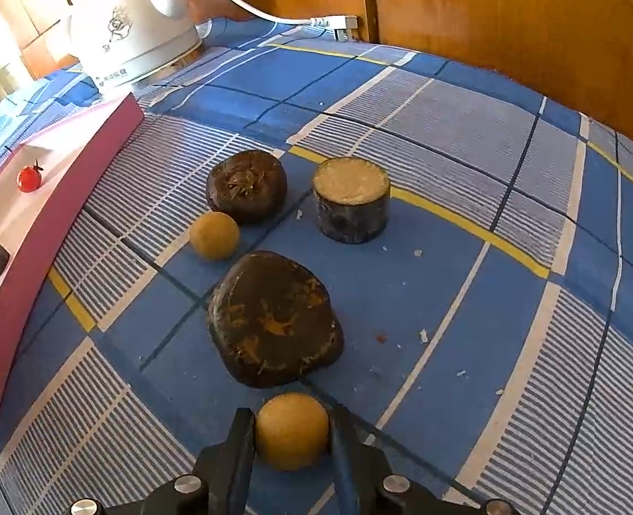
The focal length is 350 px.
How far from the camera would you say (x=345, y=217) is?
15.0 centimetres

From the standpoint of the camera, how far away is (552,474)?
0.090m

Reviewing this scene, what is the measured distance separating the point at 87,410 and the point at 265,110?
227mm

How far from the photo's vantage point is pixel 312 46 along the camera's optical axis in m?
0.324

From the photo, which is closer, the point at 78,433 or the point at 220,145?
the point at 78,433

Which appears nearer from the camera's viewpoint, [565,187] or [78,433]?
[78,433]

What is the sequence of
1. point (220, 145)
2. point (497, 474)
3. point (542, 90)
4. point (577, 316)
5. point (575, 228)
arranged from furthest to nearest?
point (542, 90)
point (220, 145)
point (575, 228)
point (577, 316)
point (497, 474)

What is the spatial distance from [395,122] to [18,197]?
0.348m

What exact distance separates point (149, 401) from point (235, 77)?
0.933 feet

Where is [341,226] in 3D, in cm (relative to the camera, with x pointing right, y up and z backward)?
(1.1, 1.4, -15.5)

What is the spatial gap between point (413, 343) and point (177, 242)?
0.419ft

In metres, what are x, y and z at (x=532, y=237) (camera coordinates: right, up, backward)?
(0.112, 0.016, -0.155)

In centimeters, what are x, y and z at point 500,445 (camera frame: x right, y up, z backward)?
(7.1, -6.5, -10.1)

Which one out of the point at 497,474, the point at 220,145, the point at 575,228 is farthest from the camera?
the point at 220,145

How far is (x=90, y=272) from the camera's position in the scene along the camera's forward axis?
0.551 ft

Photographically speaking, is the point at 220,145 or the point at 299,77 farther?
the point at 299,77

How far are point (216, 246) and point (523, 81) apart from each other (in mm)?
337

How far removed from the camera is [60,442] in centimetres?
11.0

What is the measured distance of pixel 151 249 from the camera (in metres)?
0.173

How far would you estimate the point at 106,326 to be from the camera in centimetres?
14.7

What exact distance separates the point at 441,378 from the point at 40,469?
0.618ft

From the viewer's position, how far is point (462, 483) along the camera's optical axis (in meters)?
0.095

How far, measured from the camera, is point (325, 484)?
0.100m
